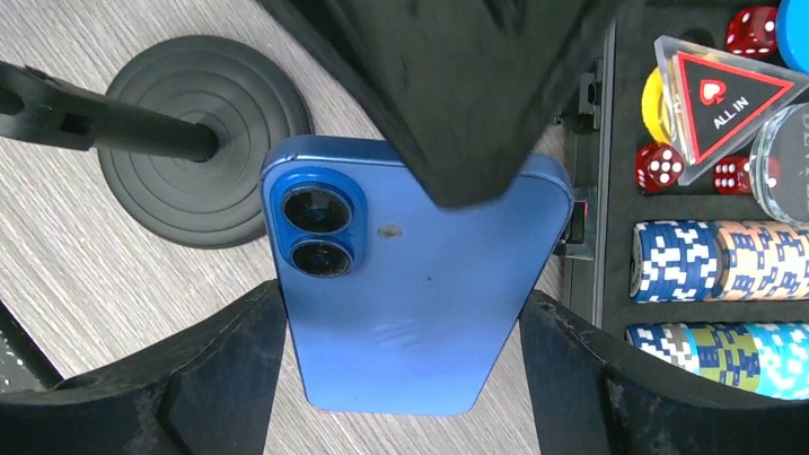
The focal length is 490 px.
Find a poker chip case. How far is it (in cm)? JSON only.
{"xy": [684, 6], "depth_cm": 23.3}
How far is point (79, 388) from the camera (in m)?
0.070
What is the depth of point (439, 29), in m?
0.064
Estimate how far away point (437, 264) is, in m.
0.124
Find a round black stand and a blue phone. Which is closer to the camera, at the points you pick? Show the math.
Round black stand: pixel (200, 79), depth ~ 24.7 cm
Blue phone: pixel (409, 274), depth ~ 12.7 cm
Depths: 12.7 < 24.7
Closer to the camera: blue phone
